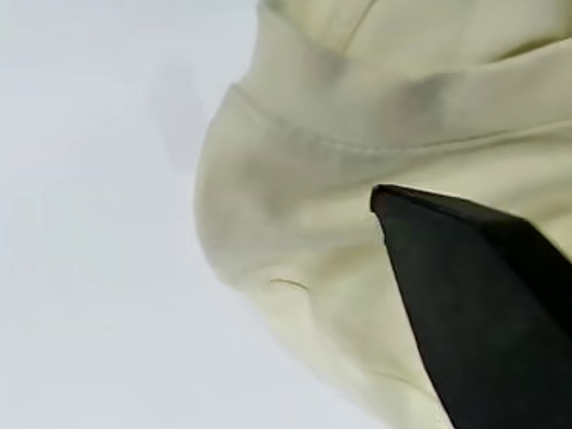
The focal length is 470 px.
Question: Does the spot at pixel (394, 209) lie farther from the camera than the spot at pixel (241, 397)? (yes/no)
Answer: no

Question: Find the distance between the spot at pixel (188, 378) and the camera. Report lengths in centimetres. No need to be exact. Spell it out.
Answer: twenty centimetres

Question: Along the viewing direction, how far away is the spot at pixel (103, 39), in centimetres? No need to be exact. Spell it out.
Answer: twenty-one centimetres

Question: Which is the far one, the spot at pixel (374, 48) or the spot at pixel (152, 369)?
Answer: the spot at pixel (152, 369)

Question: So how far is the spot at pixel (103, 39) from the spot at pixel (241, 397), in centimetres? No need to be exact. Spell it out.
Answer: seventeen centimetres

Question: Quick check: how far is the spot at pixel (374, 48) from the spot at pixel (152, 369), in centimetres? No need to be exact. Spell it out.
Answer: sixteen centimetres

